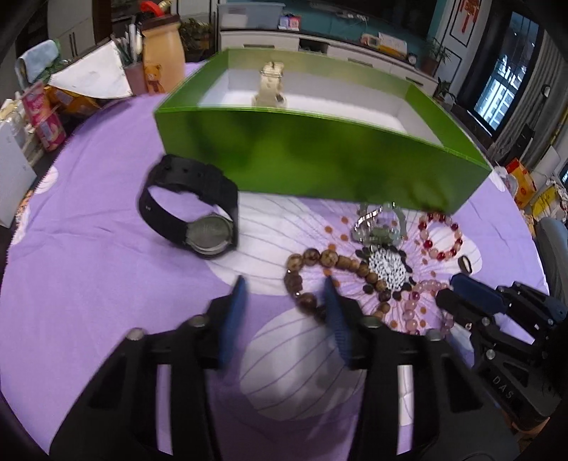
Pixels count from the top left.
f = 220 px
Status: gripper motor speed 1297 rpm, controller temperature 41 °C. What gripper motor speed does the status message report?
1297 rpm

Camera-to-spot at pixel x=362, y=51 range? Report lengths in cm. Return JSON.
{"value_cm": 127.5}

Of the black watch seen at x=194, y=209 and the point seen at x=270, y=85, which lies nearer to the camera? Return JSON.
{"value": "black watch"}

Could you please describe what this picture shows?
A robotic gripper is positioned over a table with a purple patterned cloth, on which a black watch, several beaded bracelets and a clip lie in front of an open green box.

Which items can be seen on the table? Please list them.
Green box, black watch, beaded bracelets, hair clip

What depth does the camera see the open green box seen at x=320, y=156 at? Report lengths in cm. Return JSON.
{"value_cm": 13.6}

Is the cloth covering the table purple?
Yes, the tablecloth is purple.

